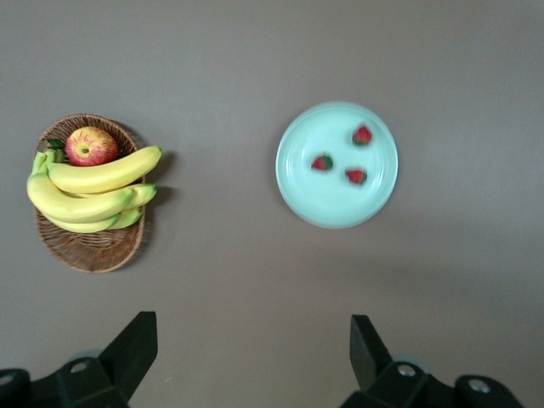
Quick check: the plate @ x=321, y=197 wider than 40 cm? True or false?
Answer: false
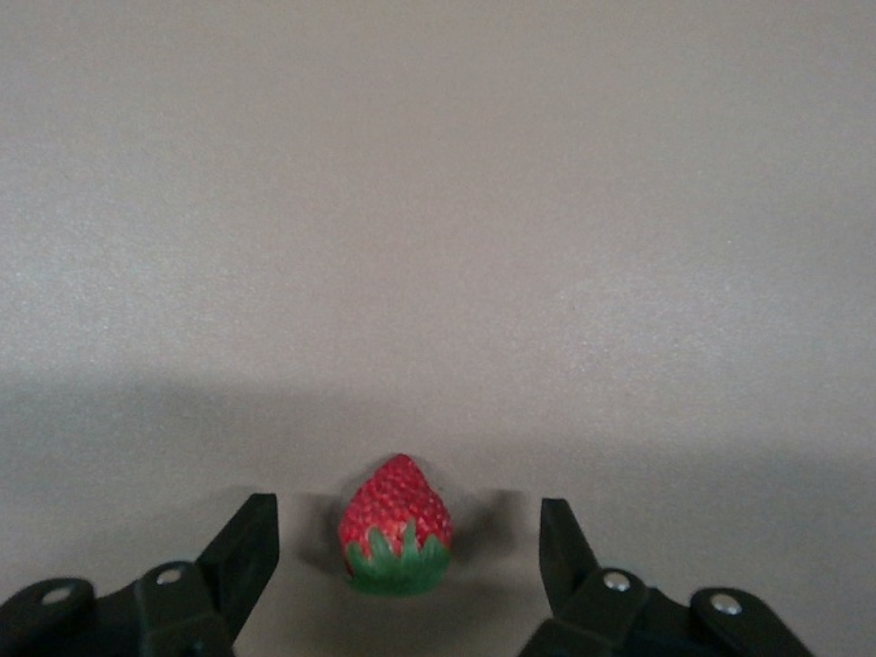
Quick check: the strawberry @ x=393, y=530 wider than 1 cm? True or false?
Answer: true
